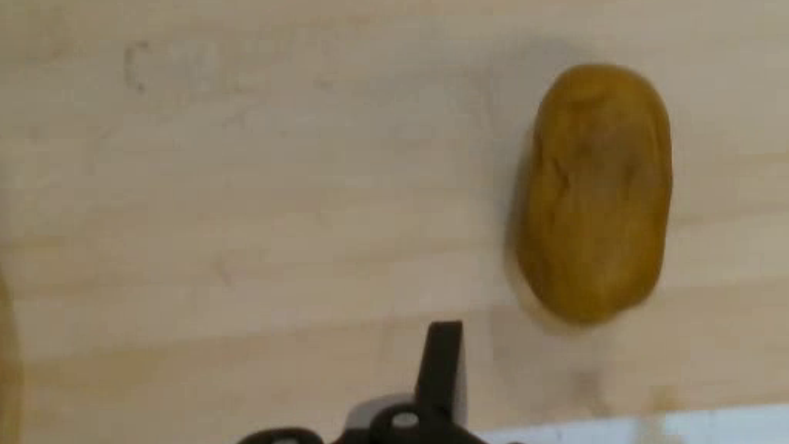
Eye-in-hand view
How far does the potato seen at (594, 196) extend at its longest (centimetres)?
9.2 centimetres

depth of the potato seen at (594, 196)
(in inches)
12.3 inches

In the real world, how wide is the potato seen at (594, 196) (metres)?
0.051 metres

